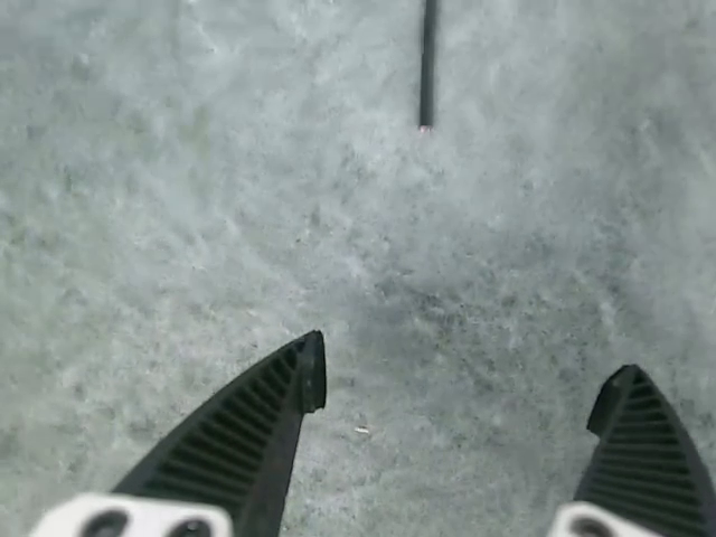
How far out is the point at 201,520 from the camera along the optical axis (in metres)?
0.073

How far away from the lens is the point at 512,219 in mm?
144

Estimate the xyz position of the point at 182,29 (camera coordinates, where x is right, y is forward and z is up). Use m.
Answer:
(-0.050, 0.138, 0.065)

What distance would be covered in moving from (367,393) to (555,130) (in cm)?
9.2

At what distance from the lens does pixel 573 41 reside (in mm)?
141

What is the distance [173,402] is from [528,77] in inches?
5.35

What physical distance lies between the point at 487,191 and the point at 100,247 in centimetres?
11.0

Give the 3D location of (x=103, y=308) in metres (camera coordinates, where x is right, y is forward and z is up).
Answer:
(-0.074, 0.142, -0.011)

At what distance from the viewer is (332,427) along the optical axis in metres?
0.146

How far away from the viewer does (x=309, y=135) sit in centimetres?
14.1

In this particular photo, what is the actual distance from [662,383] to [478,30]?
4.51 inches

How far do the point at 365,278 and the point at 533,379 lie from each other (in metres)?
0.057

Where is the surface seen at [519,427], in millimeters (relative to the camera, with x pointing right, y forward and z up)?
(44, 148, -47)

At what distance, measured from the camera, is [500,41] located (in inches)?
5.55

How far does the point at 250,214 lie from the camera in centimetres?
14.2

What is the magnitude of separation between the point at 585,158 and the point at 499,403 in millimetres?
74

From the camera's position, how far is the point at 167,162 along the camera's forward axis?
5.52 inches

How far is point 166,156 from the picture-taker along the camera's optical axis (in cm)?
14.0
